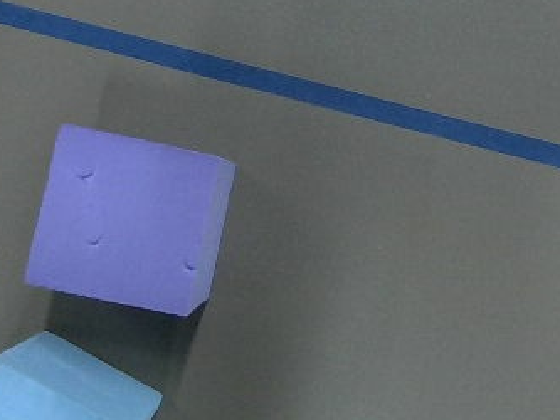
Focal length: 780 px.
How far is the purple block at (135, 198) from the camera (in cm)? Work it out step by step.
Real size ≈ 6.0 cm
Edge pixels: (113, 303), (147, 142)
Size in the image = sqrt((147 - 113)^2 + (303 - 142)^2) = 165 px
Distance from the camera = focal length * real size / size in the image = 780 * 6.0 / 165 = 28.4 cm
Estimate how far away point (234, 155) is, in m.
0.35
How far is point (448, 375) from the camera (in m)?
0.34
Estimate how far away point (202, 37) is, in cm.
35.1
